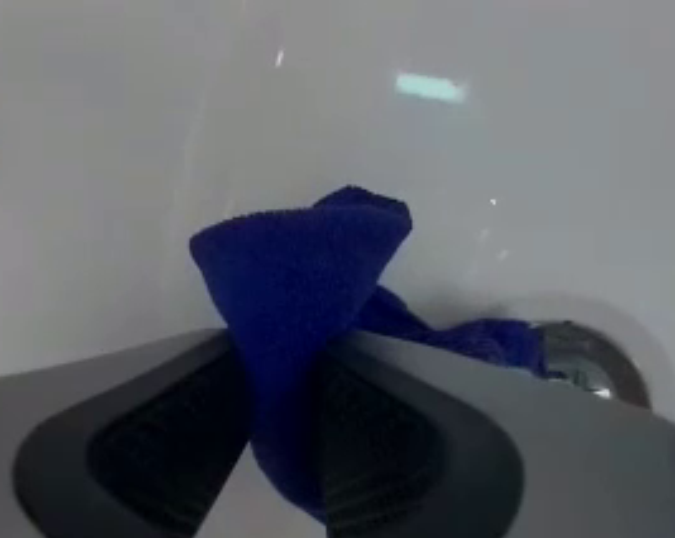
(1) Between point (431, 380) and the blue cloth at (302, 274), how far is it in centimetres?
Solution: around 4.1 cm
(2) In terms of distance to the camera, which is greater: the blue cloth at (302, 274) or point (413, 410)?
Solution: the blue cloth at (302, 274)
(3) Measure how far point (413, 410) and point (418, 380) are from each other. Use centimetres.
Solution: around 0.8 cm
